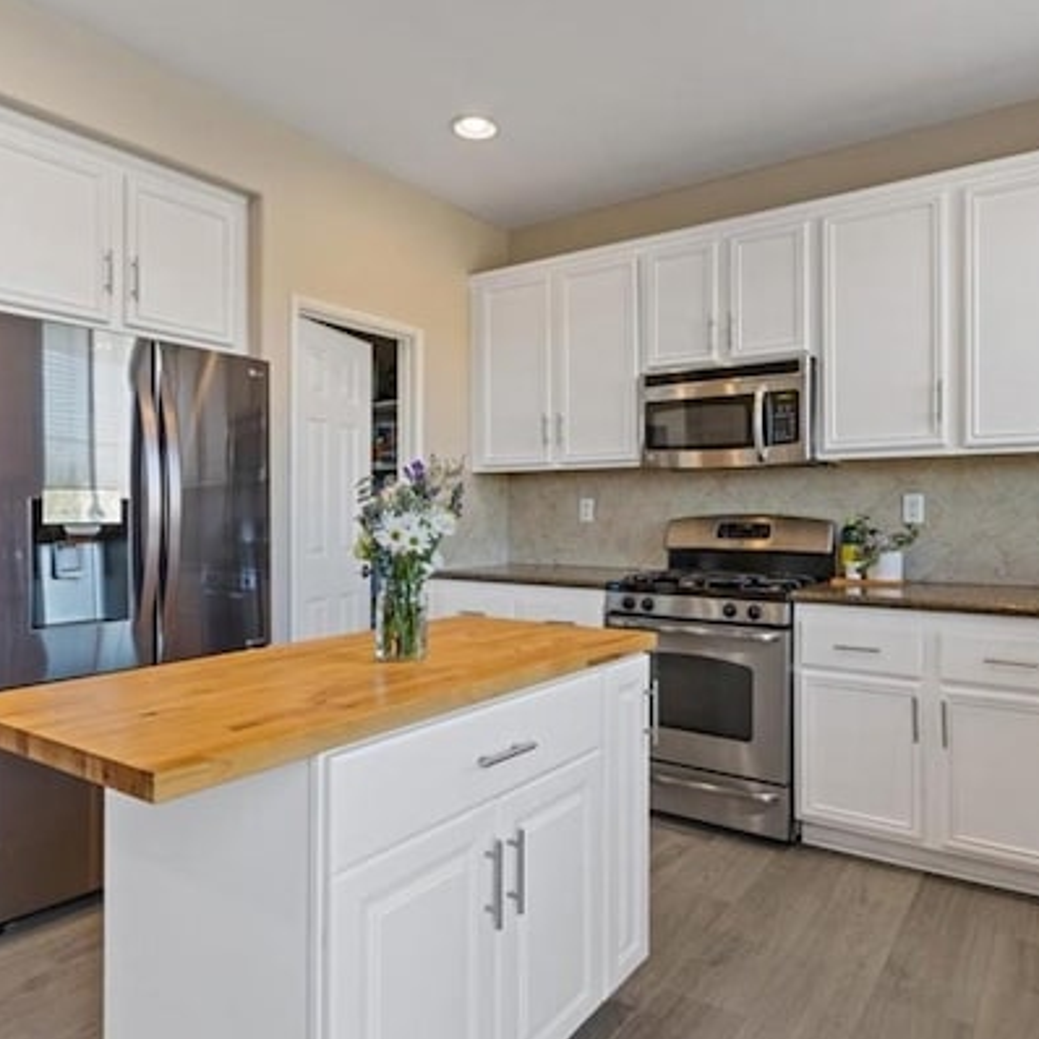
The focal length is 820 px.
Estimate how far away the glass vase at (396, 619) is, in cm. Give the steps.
Opposite edges: (399, 579), (399, 660)
True size ≈ 17.0 cm
Apparent size = 660 − 579 = 81 px
Depth = focal length × true size ÷ apparent size = 820 × 17.0 ÷ 81 = 172.1 cm
